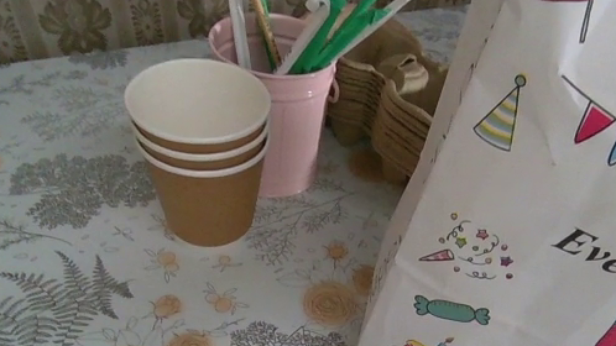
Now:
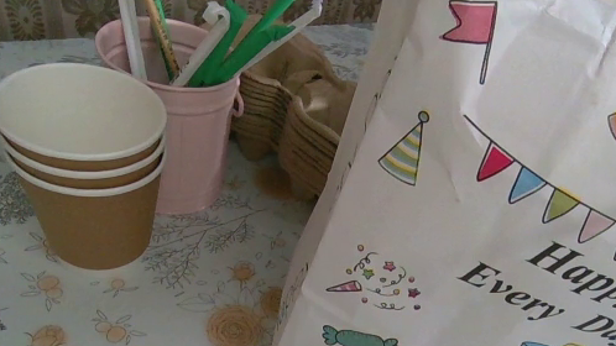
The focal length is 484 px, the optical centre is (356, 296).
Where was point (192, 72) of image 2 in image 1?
[293, 60]
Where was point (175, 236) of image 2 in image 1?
[274, 217]
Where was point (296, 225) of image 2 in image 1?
[387, 207]
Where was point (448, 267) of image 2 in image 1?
[542, 234]
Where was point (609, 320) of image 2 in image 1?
out of view
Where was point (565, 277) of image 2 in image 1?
out of view
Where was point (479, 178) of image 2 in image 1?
[577, 140]
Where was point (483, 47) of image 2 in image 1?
[584, 4]
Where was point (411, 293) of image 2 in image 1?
[503, 262]
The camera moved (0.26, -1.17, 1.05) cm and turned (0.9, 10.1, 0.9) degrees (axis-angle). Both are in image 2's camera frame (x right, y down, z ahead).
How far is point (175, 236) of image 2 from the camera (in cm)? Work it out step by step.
Same point in image 1: (274, 217)
Lens distortion: small
With the camera's turn undone = (274, 217) rotated by (-0.9, -10.1, -0.9) degrees = (182, 223)
Parallax in y = 223 - 236 = -13 px
Pixels from centre = 223 - 296 = -73 px
Depth = (focal length * move down - pixels from centre * move ahead) / parallax = (484 * (-1.17) - (-73) * 1.05) / (-13) = (-566.28 - (-76.65)) / (-13) = -489.63 / (-13) = 37.7 cm
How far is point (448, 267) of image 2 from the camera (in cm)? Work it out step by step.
Same point in image 1: (542, 234)
Lens distortion: small
With the camera's turn undone = (542, 234) rotated by (-0.9, -10.1, -0.9) degrees = (448, 242)
Parallax in y = 242 - 267 = -25 px
Pixels from centre = 242 - 296 = -54 px
Depth = (focal length * move down - pixels from centre * move ahead) / parallax = (484 * (-1.17) - (-54) * 1.05) / (-25) = (-566.28 - (-56.7)) / (-25) = -509.58 / (-25) = 20.4 cm
